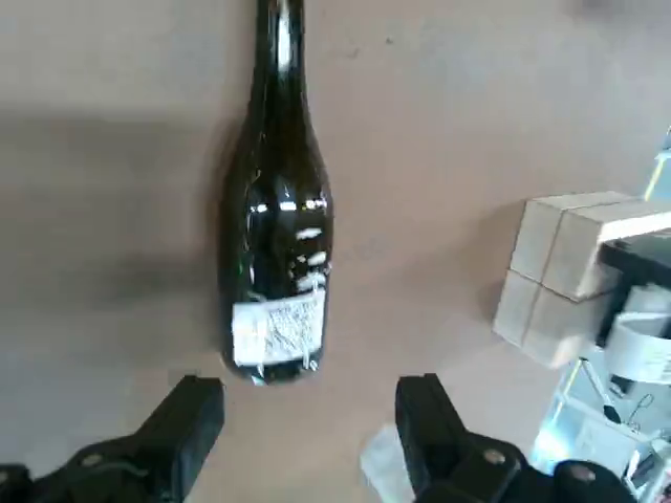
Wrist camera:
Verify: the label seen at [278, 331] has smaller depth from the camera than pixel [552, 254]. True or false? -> True.
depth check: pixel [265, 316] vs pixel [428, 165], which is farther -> pixel [428, 165]
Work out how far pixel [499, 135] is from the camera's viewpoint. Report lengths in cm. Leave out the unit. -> 43.9
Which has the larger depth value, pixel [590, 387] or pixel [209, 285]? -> pixel [590, 387]
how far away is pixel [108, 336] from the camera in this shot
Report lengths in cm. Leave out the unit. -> 31.1
